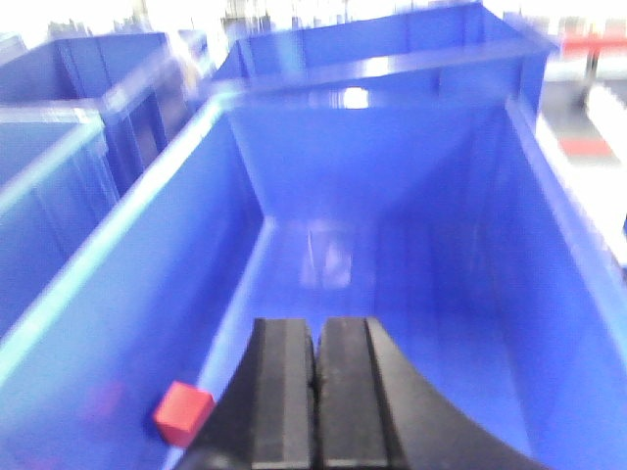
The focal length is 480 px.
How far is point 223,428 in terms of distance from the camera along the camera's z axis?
0.076 metres

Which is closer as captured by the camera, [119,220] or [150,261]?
[119,220]

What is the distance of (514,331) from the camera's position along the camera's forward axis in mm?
450

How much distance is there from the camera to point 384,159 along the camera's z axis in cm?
59.4

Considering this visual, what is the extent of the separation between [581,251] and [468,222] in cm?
30.0

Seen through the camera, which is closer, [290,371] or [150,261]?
[290,371]

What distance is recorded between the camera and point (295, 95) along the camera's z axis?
62.0 centimetres

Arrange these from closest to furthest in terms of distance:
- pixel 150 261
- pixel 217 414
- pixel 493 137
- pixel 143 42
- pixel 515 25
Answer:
pixel 217 414 → pixel 150 261 → pixel 493 137 → pixel 515 25 → pixel 143 42

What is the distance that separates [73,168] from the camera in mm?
521

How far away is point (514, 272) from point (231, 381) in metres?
0.426

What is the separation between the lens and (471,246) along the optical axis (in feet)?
1.954

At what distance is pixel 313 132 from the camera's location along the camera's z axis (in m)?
0.590

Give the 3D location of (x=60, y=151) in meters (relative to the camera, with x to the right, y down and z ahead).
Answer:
(-0.267, -0.072, 0.517)

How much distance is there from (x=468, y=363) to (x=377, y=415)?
41.1 cm

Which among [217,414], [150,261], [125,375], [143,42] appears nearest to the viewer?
[217,414]

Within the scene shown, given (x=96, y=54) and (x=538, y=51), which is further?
(x=96, y=54)

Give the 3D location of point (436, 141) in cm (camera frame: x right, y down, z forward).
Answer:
(14.5, -9.1, 57.2)

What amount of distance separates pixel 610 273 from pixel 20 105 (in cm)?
96.9

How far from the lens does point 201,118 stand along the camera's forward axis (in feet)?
1.817

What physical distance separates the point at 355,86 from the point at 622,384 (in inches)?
17.82

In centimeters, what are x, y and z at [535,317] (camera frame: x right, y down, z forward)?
(18.0, 8.0, 39.6)

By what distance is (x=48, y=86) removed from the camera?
3.188 feet
